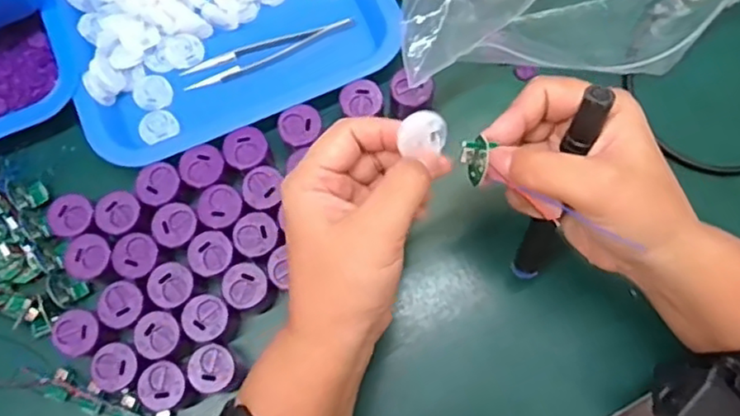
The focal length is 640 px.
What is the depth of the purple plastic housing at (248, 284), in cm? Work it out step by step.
Opposite edges: (220, 288), (273, 288)
Actual size across the view ≈ 3.3 cm
Size in the image = 273 - 220 = 53 px
Depth = focal length * actual size / size in the image = 640 * 3.3 / 53 = 39.8 cm
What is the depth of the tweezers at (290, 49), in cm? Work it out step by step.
Opposite edges: (191, 84), (348, 25)
Actual size across the view ≈ 11.9 cm
Size in the image = sqrt((348 - 191)^2 + (84 - 25)^2) = 168 px
Depth = focal length * actual size / size in the image = 640 * 11.9 / 168 = 45.3 cm
